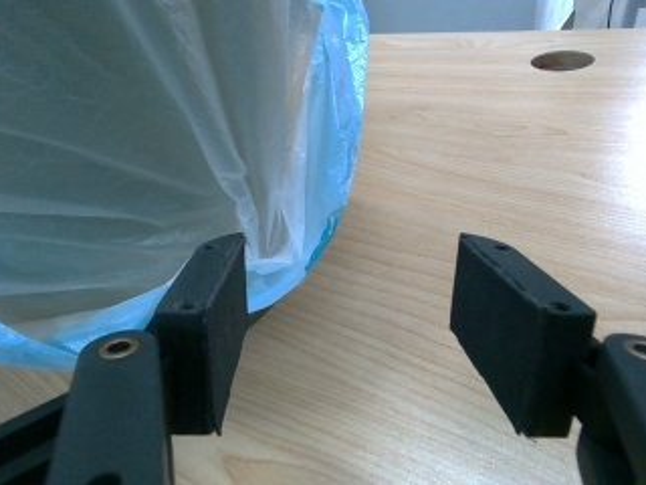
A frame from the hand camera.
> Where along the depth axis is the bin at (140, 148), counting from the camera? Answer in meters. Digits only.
0.132
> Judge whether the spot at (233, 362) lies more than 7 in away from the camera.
nope
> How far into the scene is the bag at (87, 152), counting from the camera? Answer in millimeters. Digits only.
127
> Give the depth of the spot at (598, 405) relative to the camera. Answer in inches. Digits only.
2.7
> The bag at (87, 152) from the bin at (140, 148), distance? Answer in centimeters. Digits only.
1.5
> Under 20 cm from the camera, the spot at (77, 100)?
yep
